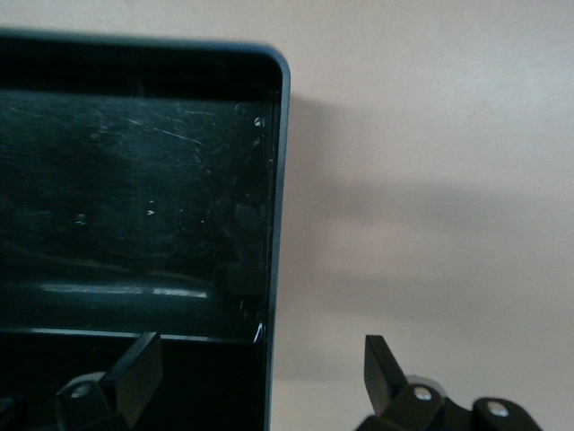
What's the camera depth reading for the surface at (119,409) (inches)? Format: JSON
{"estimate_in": 4.4}
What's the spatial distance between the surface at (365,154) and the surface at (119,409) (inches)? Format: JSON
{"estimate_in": 8.8}
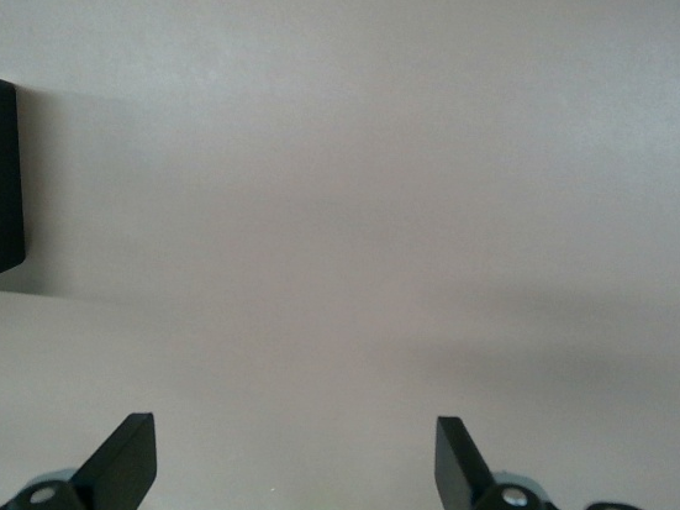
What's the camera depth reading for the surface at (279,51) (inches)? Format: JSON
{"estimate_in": 20.8}
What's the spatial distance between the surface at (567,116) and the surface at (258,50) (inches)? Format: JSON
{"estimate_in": 13.7}
